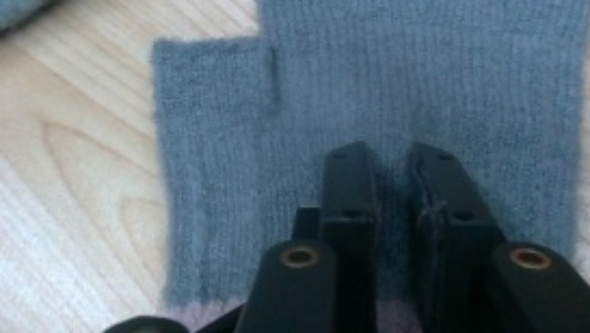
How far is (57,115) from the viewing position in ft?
0.43

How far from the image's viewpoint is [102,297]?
0.12m

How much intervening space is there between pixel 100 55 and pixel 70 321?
71 mm

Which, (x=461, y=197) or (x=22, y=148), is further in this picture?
(x=22, y=148)

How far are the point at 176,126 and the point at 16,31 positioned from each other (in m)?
0.07

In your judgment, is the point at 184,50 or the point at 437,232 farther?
the point at 184,50

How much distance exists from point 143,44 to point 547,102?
107 millimetres

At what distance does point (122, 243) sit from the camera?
11.8 cm

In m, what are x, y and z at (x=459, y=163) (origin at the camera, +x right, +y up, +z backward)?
(0.032, 0.001, -0.088)

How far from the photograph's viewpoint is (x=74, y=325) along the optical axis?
113mm

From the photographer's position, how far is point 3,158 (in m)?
0.13

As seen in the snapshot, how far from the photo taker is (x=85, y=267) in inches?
4.61

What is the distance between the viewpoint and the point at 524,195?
0.304 feet

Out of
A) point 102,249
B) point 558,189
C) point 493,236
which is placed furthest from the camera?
point 102,249

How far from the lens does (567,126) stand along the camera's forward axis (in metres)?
0.10

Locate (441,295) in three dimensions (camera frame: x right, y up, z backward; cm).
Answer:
(2.3, -2.0, -7.2)

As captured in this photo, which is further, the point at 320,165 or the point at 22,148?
the point at 22,148

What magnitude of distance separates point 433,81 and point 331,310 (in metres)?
0.06

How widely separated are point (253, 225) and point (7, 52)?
94 mm

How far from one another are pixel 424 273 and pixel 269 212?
34 millimetres

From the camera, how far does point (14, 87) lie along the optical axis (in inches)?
5.30

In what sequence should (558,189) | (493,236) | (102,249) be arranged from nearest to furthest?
(493,236) → (558,189) → (102,249)

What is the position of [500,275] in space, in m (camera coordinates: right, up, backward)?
(0.029, -0.015, -0.063)
